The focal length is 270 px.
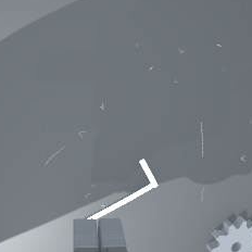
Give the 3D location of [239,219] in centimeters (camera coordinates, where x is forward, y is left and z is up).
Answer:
(16.0, -7.6, -5.8)

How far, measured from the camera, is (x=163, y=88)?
0.146m

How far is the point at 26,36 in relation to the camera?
132 millimetres

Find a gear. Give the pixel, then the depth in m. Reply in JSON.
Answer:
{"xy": [229, 237], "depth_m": 0.155}

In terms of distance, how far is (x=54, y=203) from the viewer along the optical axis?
0.145 m

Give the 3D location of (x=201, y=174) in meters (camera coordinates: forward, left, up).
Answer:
(0.155, -0.045, -0.028)

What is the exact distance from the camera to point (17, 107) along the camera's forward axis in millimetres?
136

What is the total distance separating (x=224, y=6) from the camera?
14.6 cm

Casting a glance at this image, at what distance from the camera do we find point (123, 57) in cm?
14.1

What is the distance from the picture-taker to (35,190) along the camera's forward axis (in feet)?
0.468

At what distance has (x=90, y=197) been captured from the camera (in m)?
0.147

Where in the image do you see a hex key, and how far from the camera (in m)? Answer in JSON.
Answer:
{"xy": [133, 196], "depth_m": 0.148}
